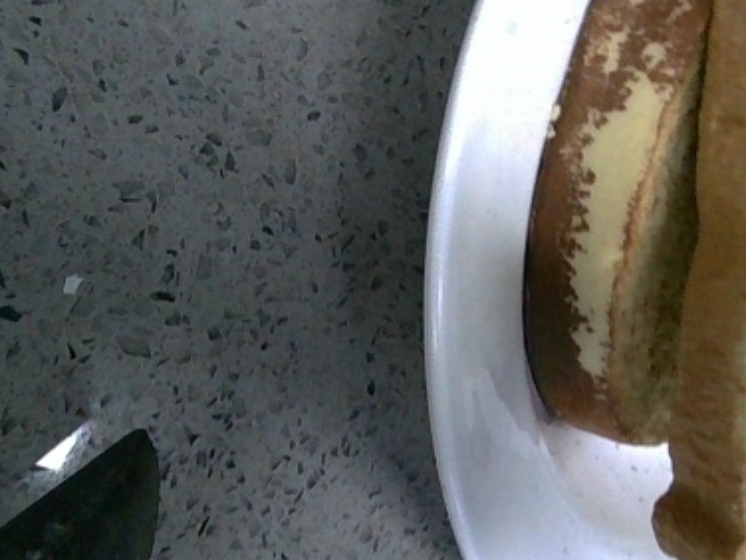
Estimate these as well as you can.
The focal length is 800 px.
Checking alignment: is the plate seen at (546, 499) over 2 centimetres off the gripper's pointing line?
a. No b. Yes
b.

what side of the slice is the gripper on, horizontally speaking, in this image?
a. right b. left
b.

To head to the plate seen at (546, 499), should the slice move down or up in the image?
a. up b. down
b.

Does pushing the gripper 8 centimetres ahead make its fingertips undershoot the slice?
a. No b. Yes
a.

